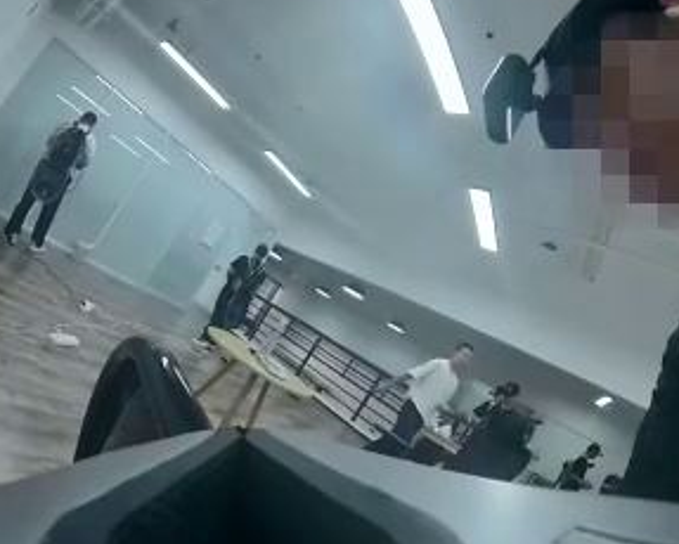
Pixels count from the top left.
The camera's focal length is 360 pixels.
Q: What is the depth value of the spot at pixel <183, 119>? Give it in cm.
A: 435.4 cm.
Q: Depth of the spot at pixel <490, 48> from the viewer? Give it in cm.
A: 251.1 cm.
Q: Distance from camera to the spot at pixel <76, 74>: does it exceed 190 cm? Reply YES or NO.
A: YES.
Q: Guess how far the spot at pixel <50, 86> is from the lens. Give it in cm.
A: 292.1 cm.
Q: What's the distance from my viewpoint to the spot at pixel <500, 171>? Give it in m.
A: 3.762 m.
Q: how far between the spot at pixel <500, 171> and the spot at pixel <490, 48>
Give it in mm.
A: 1492 mm.
